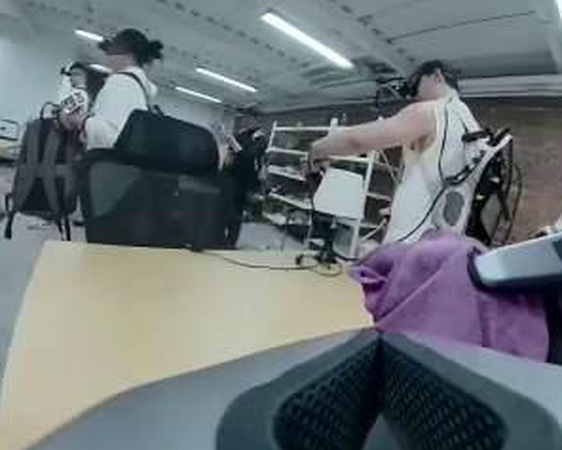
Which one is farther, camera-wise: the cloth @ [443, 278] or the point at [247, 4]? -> the point at [247, 4]
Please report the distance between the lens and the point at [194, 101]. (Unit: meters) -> about 5.850 m
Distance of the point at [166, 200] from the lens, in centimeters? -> about 96.8 cm
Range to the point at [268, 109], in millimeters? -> about 5494 mm
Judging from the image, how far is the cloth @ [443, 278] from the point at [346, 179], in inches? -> about 38.1 in
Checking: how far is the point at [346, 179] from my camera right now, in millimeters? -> about 1092 mm
